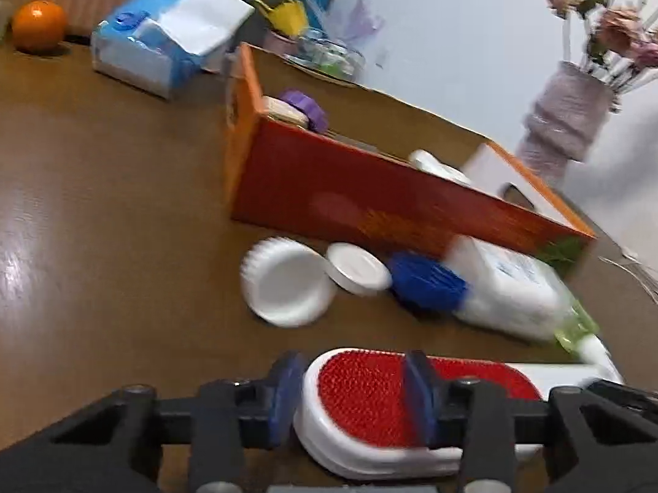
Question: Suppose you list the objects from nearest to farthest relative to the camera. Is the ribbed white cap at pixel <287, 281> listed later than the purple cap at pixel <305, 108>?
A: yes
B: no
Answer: B: no

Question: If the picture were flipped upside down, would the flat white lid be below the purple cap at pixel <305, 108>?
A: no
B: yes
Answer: A: no

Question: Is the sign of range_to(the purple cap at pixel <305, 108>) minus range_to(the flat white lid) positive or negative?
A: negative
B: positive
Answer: B: positive

